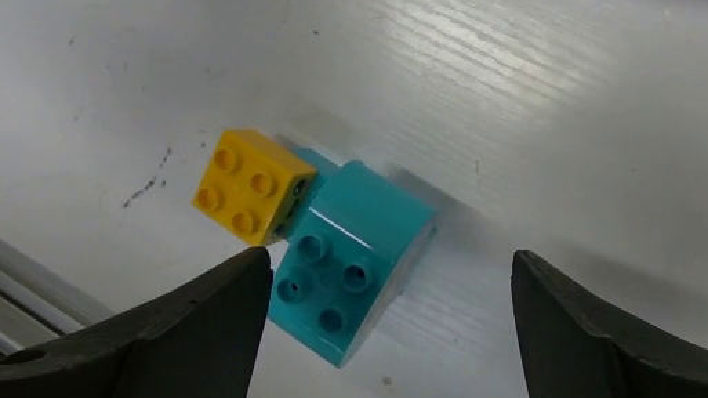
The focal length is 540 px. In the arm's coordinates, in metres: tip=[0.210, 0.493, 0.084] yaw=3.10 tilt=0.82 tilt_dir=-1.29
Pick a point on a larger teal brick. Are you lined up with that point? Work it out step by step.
Larger teal brick: at (349, 274)
Going straight down, the gripper lands at: (397, 258)
Offset right in the image ~ -0.015 m
Offset up in the image ~ -0.006 m
Image right, in the arm's axes = (cos(yaw), sin(yaw)) = (cos(3.10), sin(3.10)) = (-0.999, 0.042)
Image up, in the arm's axes = (-sin(yaw), cos(yaw)) = (-0.042, -0.999)
Move = offset right * image right + offset up * image up = -0.015 * (-0.999, 0.042) + (-0.006) * (-0.042, -0.999) = (0.015, 0.005) m
Goal = tip + move = (0.210, 0.493) + (0.015, 0.005) = (0.225, 0.498) m
Length of the move = sqrt(0.015**2 + 0.005**2) = 0.016 m
Lined up (within 0.02 m)? 0.016 < 0.02, so yes
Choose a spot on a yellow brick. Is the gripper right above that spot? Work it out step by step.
Yellow brick: at (249, 187)
Going straight down, the gripper lands at: (397, 258)
Offset right in the image ~ -0.058 m
Offset up in the image ~ 0.018 m
Image right, in the arm's axes = (cos(yaw), sin(yaw)) = (cos(3.10), sin(3.10)) = (-0.999, 0.042)
Image up, in the arm's axes = (-sin(yaw), cos(yaw)) = (-0.042, -0.999)
Move = offset right * image right + offset up * image up = -0.058 * (-0.999, 0.042) + 0.018 * (-0.042, -0.999) = (0.057, -0.020) m
Goal = tip + move = (0.210, 0.493) + (0.057, -0.020) = (0.267, 0.473) m
Length of the move = sqrt(0.057**2 + (-0.020)**2) = 0.060 m
Lined up (within 0.02 m)? 0.060 >= 0.02, so no
